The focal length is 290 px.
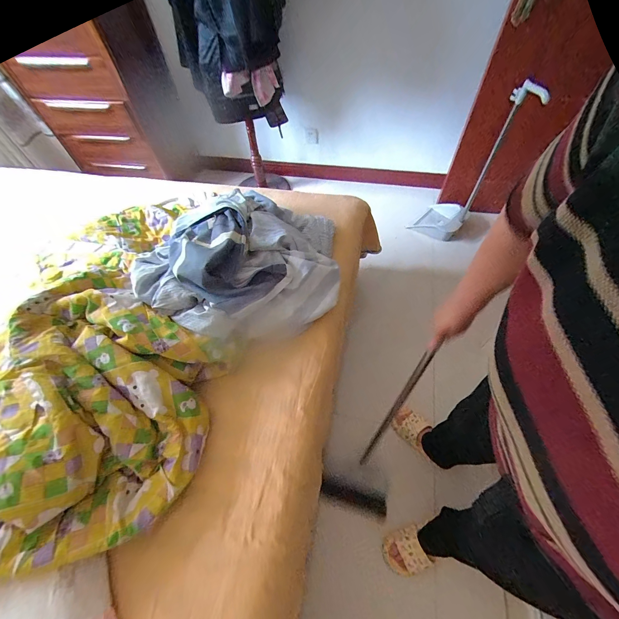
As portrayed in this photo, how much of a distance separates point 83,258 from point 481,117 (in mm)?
1701

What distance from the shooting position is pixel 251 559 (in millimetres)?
544

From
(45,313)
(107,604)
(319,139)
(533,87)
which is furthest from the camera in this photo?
(319,139)

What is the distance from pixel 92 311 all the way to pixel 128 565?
517 mm

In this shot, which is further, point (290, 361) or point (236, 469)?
point (290, 361)

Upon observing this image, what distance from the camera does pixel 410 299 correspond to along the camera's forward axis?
1701mm

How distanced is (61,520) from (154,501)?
15.6cm

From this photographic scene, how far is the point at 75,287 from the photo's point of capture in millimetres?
713

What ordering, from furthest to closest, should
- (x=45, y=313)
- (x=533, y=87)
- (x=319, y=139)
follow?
(x=319, y=139) > (x=533, y=87) > (x=45, y=313)

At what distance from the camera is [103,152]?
6.349 feet

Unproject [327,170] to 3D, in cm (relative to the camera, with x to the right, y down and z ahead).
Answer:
(12.5, -97.0, 201.0)

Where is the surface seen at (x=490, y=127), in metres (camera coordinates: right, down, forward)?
(0.833, -0.841, 1.332)

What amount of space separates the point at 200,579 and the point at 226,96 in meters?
2.06

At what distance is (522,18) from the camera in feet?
3.45

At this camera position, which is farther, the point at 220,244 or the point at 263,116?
the point at 263,116

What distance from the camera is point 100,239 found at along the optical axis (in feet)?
3.05

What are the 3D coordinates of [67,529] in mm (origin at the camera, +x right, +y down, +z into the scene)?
(-440, 399, 524)

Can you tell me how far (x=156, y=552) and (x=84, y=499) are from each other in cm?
17.0

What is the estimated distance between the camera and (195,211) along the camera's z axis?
0.91 meters

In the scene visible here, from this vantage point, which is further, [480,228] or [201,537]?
[480,228]

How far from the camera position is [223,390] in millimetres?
739

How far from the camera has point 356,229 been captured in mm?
1058

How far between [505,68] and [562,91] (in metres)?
0.34
